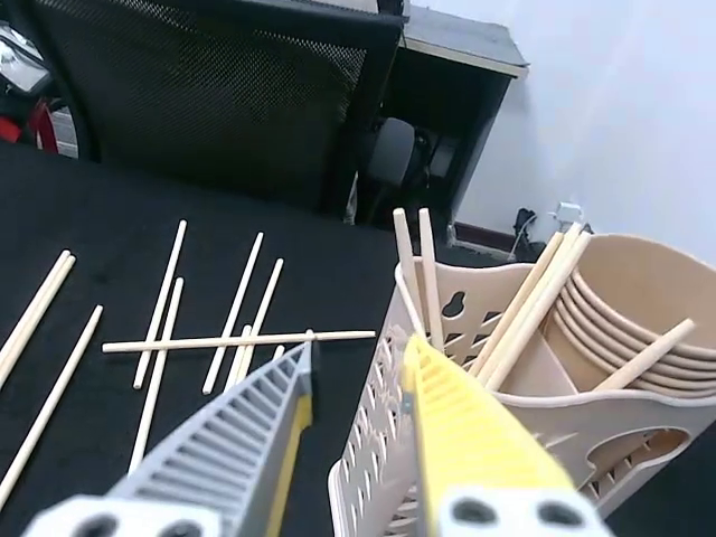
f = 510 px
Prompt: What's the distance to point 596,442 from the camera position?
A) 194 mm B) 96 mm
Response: A)

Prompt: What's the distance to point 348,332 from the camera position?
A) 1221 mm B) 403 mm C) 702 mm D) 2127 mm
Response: B)

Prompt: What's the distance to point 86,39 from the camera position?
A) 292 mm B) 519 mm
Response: B)

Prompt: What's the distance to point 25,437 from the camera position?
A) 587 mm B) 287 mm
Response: B)

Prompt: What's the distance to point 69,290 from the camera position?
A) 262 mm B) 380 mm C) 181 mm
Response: B)

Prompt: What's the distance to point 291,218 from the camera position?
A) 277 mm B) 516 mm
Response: B)

